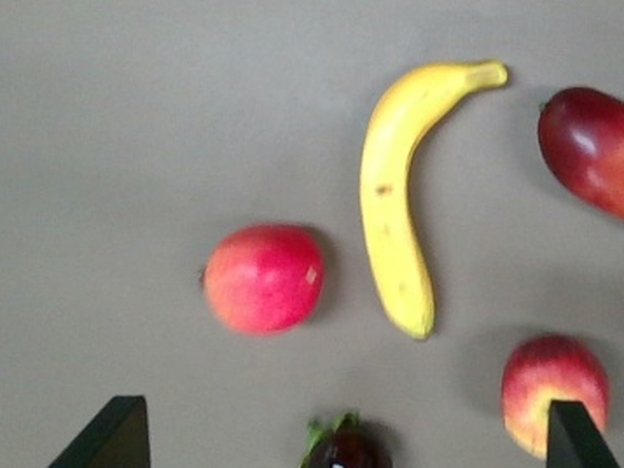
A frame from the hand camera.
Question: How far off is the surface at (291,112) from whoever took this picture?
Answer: Approx. 49.0 cm

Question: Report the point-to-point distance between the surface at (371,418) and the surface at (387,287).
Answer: Approx. 11.6 cm

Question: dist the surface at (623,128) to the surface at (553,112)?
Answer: Approx. 4.1 cm

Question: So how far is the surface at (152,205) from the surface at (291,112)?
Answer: Approx. 13.4 cm

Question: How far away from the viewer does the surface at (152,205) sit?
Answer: Approx. 54.0 cm

